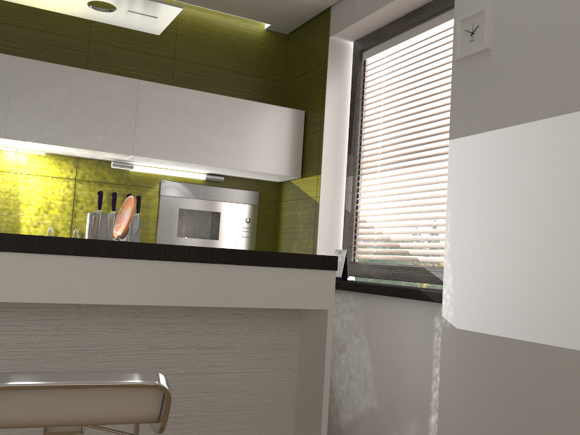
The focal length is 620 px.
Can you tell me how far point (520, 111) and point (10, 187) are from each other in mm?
2688

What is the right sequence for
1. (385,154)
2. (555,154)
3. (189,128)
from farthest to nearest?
(385,154) → (189,128) → (555,154)

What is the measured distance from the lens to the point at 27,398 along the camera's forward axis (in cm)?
124

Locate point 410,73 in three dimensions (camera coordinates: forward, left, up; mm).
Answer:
(11949, -2336, 2797)

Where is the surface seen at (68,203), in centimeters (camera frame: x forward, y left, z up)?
(358, 128, 8)

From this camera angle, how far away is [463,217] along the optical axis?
2.44 meters

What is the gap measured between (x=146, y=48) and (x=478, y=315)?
260cm

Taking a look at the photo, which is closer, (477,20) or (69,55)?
(477,20)

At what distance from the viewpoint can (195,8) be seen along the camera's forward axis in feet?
13.0

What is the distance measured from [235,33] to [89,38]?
95cm

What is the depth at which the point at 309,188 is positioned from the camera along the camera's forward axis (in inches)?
150

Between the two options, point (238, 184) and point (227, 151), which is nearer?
point (227, 151)

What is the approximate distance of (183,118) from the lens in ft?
11.7

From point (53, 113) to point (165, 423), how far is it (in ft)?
7.72

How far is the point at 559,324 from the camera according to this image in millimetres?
2005

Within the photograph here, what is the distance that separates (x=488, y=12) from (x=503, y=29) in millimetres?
99

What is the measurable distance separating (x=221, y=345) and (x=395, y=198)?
1.48 m

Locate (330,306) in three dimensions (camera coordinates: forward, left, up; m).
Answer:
(2.26, -0.15, -0.32)

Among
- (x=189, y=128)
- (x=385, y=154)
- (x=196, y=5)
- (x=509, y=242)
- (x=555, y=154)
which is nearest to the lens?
(x=555, y=154)

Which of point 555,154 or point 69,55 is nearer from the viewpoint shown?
point 555,154

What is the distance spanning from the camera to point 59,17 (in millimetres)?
3594

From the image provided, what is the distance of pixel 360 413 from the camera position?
314cm

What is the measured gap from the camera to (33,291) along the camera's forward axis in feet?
5.92
